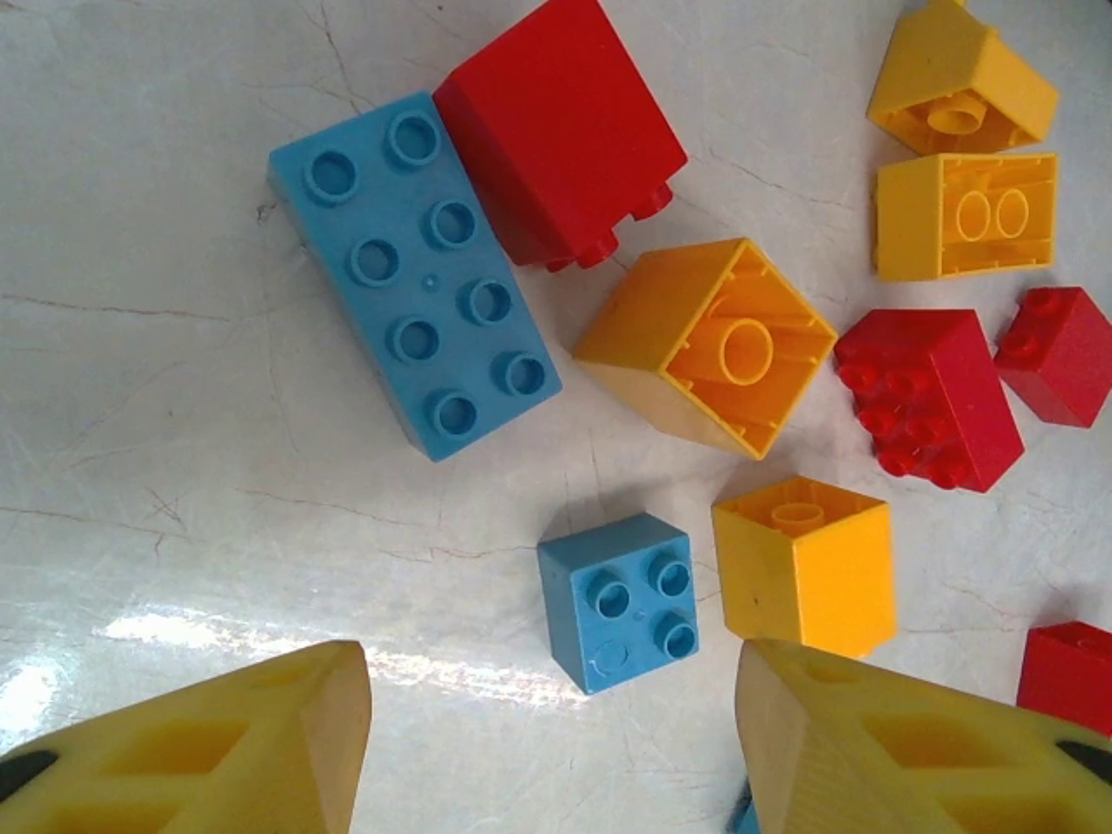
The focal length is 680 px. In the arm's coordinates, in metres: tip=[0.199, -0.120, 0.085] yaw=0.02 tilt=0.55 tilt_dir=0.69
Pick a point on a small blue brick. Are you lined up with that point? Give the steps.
Small blue brick: pixel (617, 600)
Going straight down, the gripper lands at: (416, 540)
Offset right in the image ~ 0.041 m
Offset up in the image ~ -0.014 m
Image right, in the arm's axes = (cos(yaw), sin(yaw)) = (cos(0.02), sin(0.02)) = (1.000, 0.020)
Image up, in the arm's axes = (-sin(yaw), cos(yaw)) = (-0.020, 1.000)
Move = offset right * image right + offset up * image up = 0.041 * (1.000, 0.020) + (-0.014) * (-0.020, 1.000) = (0.041, -0.013) m
Target = tip + move = (0.199, -0.120) + (0.041, -0.013) = (0.240, -0.133) m
Distance to move = sqrt(0.041**2 + (-0.013)**2) = 0.043 m
Lined up (within 0.02 m)? 0.043 >= 0.02, so no
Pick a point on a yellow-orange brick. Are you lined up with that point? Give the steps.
Yellow-orange brick: pixel (805, 565)
Going straight down, the gripper lands at: (416, 540)
Offset right in the image ~ 0.085 m
Offset up in the image ~ -0.009 m
Image right, in the arm's axes = (cos(yaw), sin(yaw)) = (cos(0.02), sin(0.02)) = (1.000, 0.020)
Image up, in the arm's axes = (-sin(yaw), cos(yaw)) = (-0.020, 1.000)
Move = offset right * image right + offset up * image up = 0.085 * (1.000, 0.020) + (-0.009) * (-0.020, 1.000) = (0.085, -0.007) m
Target = tip + move = (0.199, -0.120) + (0.085, -0.007) = (0.284, -0.127) m
Distance to move = sqrt(0.085**2 + (-0.007)**2) = 0.085 m
Lined up (within 0.02 m)? 0.085 >= 0.02, so no
